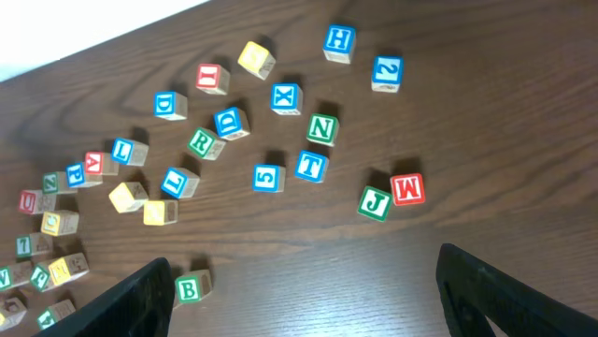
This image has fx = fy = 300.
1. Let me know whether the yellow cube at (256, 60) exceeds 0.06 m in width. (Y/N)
N.
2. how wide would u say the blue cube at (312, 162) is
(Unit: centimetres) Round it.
About 3 cm.
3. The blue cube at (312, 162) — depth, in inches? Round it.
About 13 in.
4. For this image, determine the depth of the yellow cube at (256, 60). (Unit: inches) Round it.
About 14 in.
